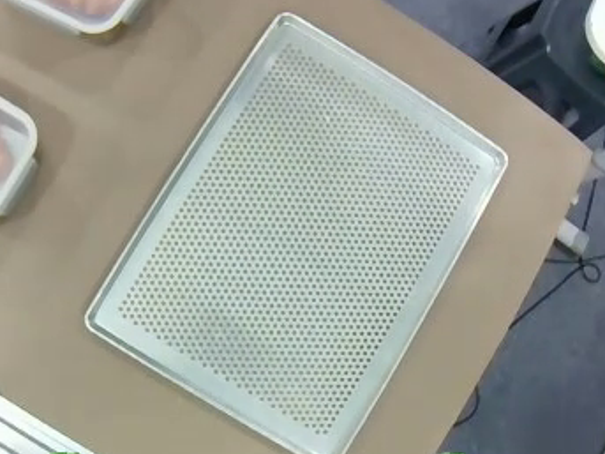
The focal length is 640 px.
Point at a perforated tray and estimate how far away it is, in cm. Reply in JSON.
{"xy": [276, 283], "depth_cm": 66.4}
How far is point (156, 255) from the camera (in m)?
0.655
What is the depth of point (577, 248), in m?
1.593
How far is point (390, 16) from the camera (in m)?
0.681
